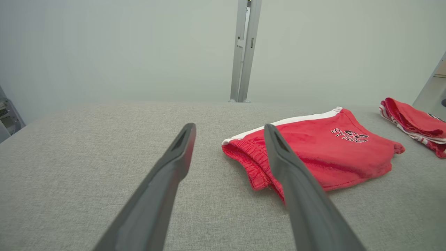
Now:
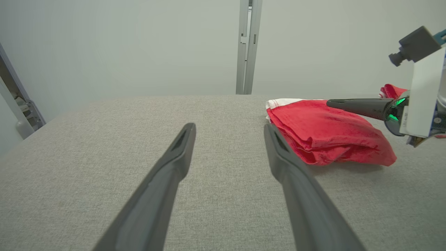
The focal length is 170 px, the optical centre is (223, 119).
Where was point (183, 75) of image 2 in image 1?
[175, 78]
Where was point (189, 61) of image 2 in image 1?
[181, 63]
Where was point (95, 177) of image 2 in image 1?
[65, 208]
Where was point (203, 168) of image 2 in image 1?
[194, 198]
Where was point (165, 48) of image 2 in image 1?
[156, 48]
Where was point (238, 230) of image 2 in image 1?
out of view
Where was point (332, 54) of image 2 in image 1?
[329, 62]
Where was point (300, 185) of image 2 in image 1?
on the gripper
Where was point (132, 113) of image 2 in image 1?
[116, 122]
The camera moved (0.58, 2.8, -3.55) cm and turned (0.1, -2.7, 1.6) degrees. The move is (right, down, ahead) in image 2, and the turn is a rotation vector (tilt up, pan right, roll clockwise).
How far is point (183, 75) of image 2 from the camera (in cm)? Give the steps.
Match in image 1: (175, 78)
Lens distortion: small
Corrected for the turn = (175, 78) rotated by (-0.1, 2.7, -1.6) degrees = (182, 80)
Parallax in y = 80 − 75 = 5 px, too small to triangulate
Depth ≈ 75.9 cm
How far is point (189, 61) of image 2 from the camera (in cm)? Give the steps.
Match in image 1: (181, 63)
Lens distortion: small
Corrected for the turn = (181, 63) rotated by (-0.1, 2.7, -1.6) degrees = (188, 65)
Parallax in y = 65 − 61 = 4 px, too small to triangulate
Depth ≈ 72.5 cm
